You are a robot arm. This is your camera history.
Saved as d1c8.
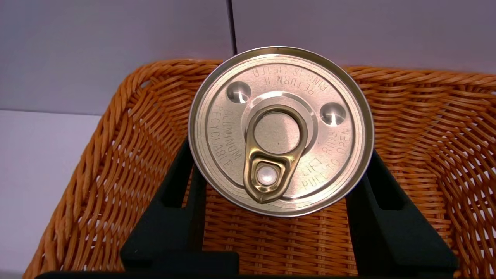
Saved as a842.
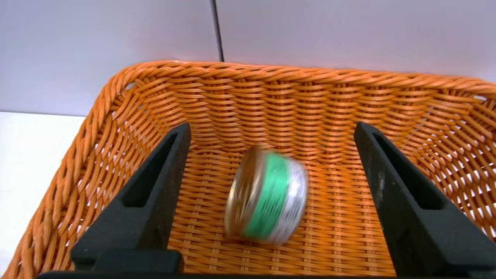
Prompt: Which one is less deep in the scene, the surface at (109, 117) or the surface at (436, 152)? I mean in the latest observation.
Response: surface at (109, 117)

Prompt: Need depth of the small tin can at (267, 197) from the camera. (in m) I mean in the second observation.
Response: 0.175

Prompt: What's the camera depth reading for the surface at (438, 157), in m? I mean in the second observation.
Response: 0.207

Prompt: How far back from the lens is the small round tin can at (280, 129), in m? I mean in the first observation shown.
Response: 0.092

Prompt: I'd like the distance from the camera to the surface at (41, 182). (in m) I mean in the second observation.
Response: 0.247

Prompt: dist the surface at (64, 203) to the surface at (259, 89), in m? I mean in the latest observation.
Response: 0.151

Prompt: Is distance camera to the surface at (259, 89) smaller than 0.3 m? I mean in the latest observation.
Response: yes

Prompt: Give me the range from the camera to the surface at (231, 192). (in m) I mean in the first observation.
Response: 0.089

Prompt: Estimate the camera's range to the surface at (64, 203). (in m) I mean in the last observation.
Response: 0.143

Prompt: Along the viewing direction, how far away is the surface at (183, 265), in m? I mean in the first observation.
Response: 0.061

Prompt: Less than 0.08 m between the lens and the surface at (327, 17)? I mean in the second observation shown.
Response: no

